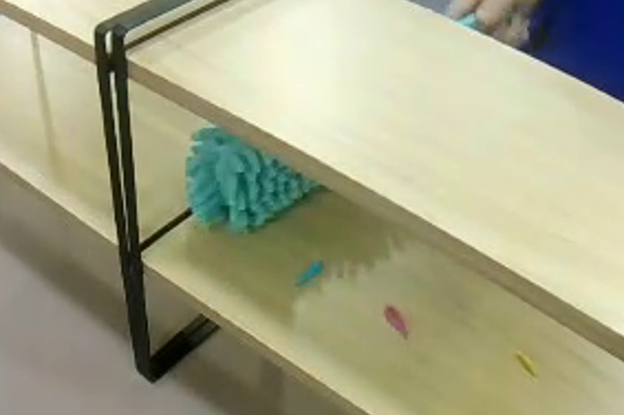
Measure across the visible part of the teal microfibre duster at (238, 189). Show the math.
Physical span: about 8.4 cm
Opposite edges: (189, 162), (279, 213)
Span in pixels = sqrt((279 - 189)^2 + (213 - 162)^2) = 103 px
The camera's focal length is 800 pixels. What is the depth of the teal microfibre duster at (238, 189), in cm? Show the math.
Distance = focal length * physical span / span in pixels = 800 * 8.4 / 103 = 65.2 cm
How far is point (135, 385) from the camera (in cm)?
72.1
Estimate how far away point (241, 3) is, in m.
0.529
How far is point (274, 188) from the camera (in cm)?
62.2
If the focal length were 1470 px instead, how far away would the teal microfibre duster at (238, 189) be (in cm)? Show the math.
Distance = focal length * physical span / span in pixels = 1470 * 8.4 / 103 = 119.9 cm
